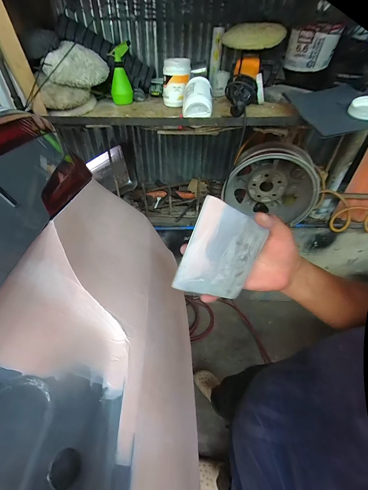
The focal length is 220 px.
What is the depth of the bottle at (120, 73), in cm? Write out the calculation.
Edges: (119, 44), (123, 105)
Real span: about 24.2 cm
Apparent span = sqrt((123 - 119)^2 + (105 - 44)^2) = 61 px
Distance from the camera = focal length * real span / apparent span = 220 * 24.2 / 61 = 87.3 cm
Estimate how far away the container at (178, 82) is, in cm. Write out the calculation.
Edges: (177, 58), (176, 107)
Real span: about 18.3 cm
Apparent span = sqrt((177 - 176)^2 + (107 - 58)^2) = 49 px
Distance from the camera = focal length * real span / apparent span = 220 * 18.3 / 49 = 82.2 cm
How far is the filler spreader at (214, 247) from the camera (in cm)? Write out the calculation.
Edges: (223, 201), (187, 293)
Real span: about 14.1 cm
Apparent span = sqrt((223 - 187)^2 + (293 - 201)^2) = 99 px
Distance from the camera = focal length * real span / apparent span = 220 * 14.1 / 99 = 31.3 cm
